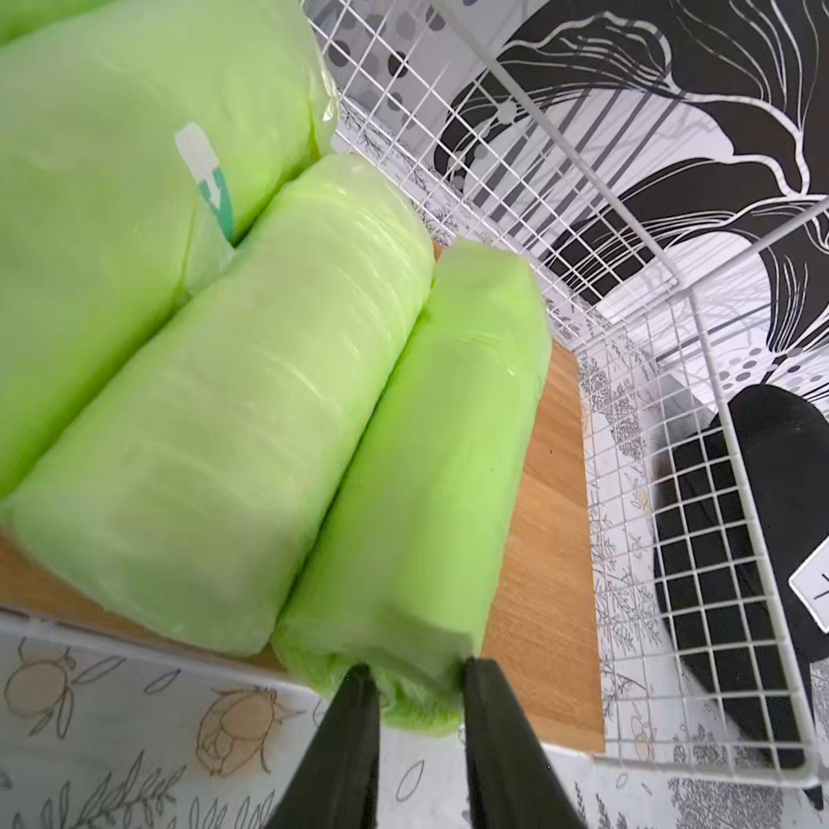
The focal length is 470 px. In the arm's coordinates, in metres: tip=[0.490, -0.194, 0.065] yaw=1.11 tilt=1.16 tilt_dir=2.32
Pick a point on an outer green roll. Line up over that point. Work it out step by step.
Outer green roll: pixel (420, 461)
Spot straight below the gripper: (417, 680)
Gap right in the picture ≈ -0.001 m
Gap up in the picture ≈ 0.045 m
Picture right, in the arm's axes = (cos(yaw), sin(yaw)) = (cos(1.11), sin(1.11)) = (0.445, 0.896)
Picture up, in the arm's axes = (-sin(yaw), cos(yaw)) = (-0.896, 0.445)
Move = gap right · picture right + gap up · picture up = -0.001 · (0.445, 0.896) + 0.045 · (-0.896, 0.445) = (-0.041, 0.019) m
New position = tip + move = (0.490, -0.194) + (-0.041, 0.019) = (0.449, -0.175) m
Length of the move = √((-0.041)² + 0.019²) = 0.045 m
Lined up before the move (within 0.02 m)? 0.045 ≥ 0.02, so no
